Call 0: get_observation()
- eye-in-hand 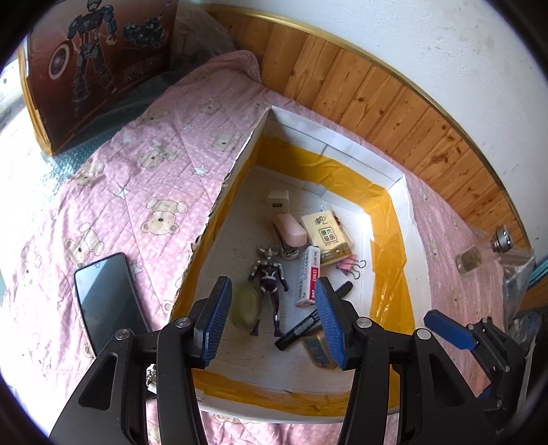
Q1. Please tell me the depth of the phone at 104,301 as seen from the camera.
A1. 17.6 centimetres.

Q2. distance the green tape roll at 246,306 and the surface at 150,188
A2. 21.2 centimetres.

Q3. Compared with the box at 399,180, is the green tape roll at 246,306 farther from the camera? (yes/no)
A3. No.

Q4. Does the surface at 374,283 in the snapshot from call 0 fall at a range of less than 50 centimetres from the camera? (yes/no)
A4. Yes.

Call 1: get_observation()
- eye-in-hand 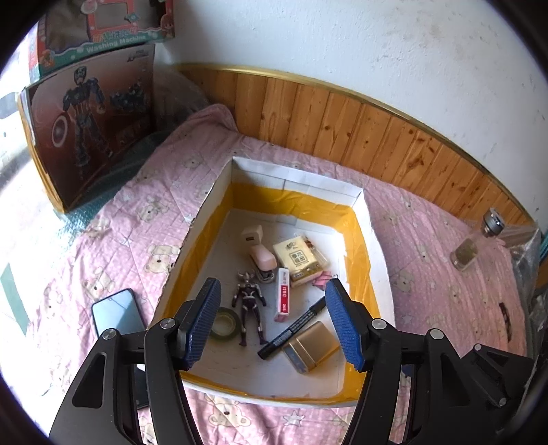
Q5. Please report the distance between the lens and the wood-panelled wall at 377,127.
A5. 49.3 centimetres.

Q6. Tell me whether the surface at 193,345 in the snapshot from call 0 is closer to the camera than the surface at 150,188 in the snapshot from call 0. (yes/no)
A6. Yes.

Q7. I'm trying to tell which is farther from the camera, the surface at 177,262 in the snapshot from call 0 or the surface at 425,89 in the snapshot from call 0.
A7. The surface at 425,89 in the snapshot from call 0.

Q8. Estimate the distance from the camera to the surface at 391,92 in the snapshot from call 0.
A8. 39.4 centimetres.

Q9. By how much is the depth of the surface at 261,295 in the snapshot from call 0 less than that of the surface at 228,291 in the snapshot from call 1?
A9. 5.5 centimetres.

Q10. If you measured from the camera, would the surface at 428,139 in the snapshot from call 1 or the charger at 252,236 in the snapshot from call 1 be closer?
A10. The charger at 252,236 in the snapshot from call 1.

